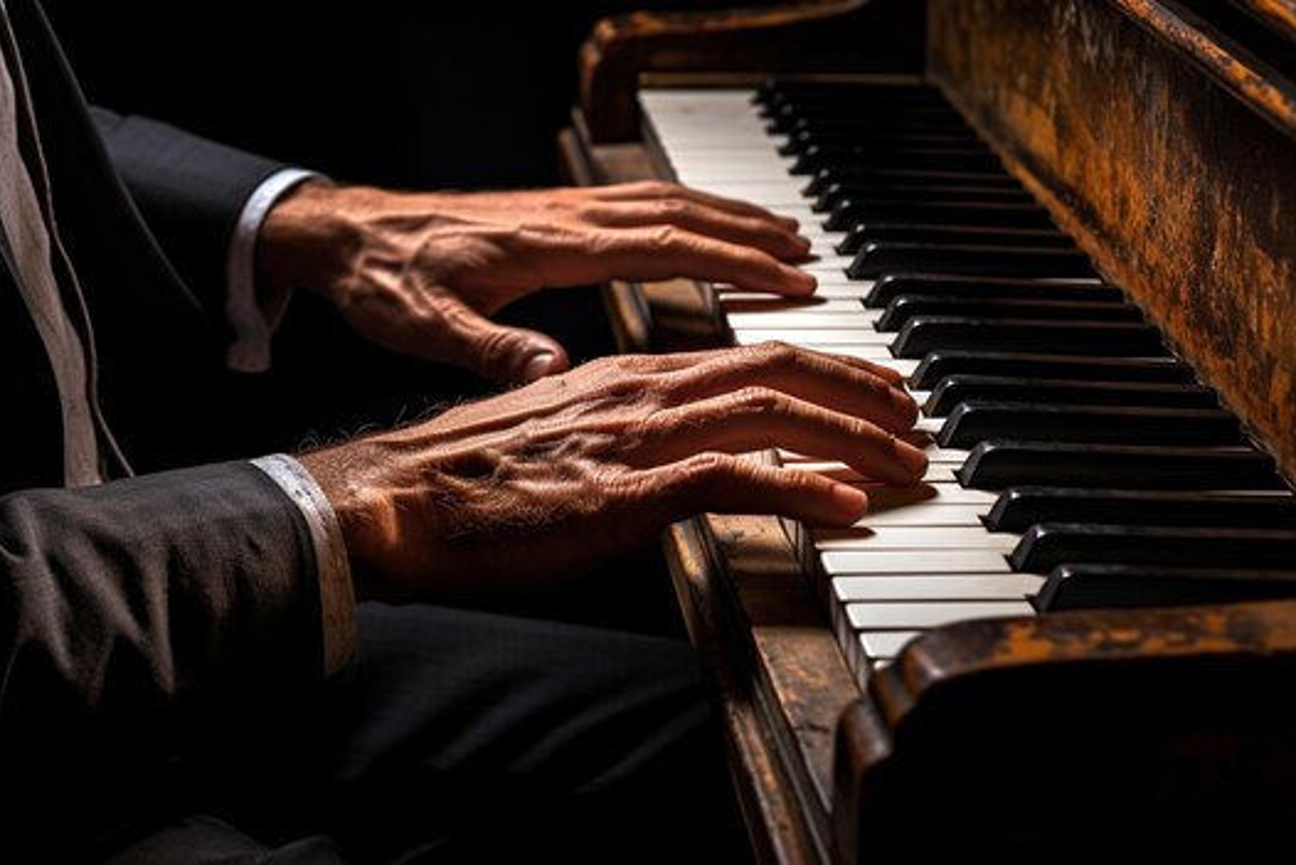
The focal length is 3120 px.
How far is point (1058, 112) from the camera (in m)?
1.116
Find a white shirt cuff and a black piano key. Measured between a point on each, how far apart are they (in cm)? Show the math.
White shirt cuff: pixel (324, 558), depth ≈ 86.9 cm
Black piano key: pixel (1176, 548), depth ≈ 83.8 cm
Offset across the image ≈ 23.1 cm
Depth offset = 86.9 − 83.8 = 3.1 cm
Straight-line distance = √(offset across the image² + depth offset²) = √(23.1² + 3.1²) = 23.3 cm
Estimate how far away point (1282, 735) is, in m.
0.719
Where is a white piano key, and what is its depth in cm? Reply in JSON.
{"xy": [912, 538], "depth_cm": 86.1}
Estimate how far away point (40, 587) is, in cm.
84.2
